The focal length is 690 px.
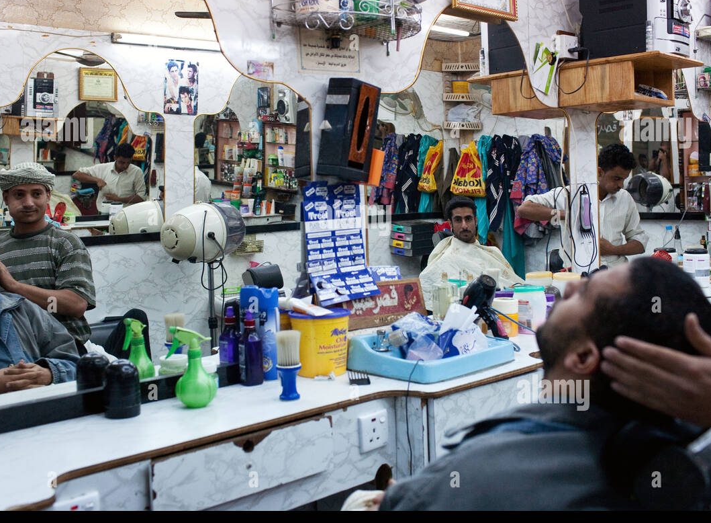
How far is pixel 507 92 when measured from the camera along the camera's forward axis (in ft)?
12.5

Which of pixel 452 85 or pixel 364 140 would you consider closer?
pixel 364 140

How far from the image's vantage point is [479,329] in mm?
2611

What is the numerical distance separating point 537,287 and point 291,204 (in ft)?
3.89

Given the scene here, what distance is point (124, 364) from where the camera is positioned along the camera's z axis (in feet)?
6.60

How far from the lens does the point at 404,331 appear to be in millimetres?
2493

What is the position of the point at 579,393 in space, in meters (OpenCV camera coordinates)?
(0.37, 0.22, 1.14)

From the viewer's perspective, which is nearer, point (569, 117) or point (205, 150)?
point (205, 150)

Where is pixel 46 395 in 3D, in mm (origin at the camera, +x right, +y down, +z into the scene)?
(-906, 393, 2030)

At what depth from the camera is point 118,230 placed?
2.83 meters

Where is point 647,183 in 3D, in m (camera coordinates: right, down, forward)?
(2.03, -0.55, 4.79)

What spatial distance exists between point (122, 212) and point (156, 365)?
0.85m

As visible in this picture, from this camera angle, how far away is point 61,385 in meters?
2.16

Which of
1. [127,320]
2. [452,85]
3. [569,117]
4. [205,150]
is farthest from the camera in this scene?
[452,85]

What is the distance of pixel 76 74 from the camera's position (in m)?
2.90

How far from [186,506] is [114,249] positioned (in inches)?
52.2

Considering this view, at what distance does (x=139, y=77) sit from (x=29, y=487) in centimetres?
198

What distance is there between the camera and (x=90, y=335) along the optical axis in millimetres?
2628

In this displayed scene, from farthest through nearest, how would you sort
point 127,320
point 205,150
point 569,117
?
1. point 569,117
2. point 205,150
3. point 127,320

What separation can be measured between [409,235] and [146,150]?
1.94 meters

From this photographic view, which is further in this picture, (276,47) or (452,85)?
(452,85)

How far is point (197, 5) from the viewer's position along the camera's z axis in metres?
2.60

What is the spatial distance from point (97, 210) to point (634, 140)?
11.8 feet
